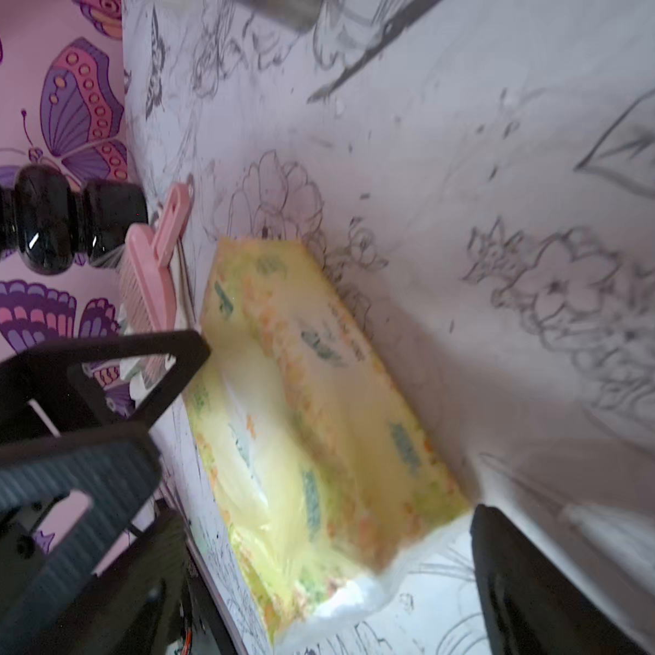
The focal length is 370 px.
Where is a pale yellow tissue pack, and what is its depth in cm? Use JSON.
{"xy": [335, 487], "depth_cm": 10.4}
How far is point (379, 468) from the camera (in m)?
0.108
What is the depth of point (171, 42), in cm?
30.6
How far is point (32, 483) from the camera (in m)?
0.074
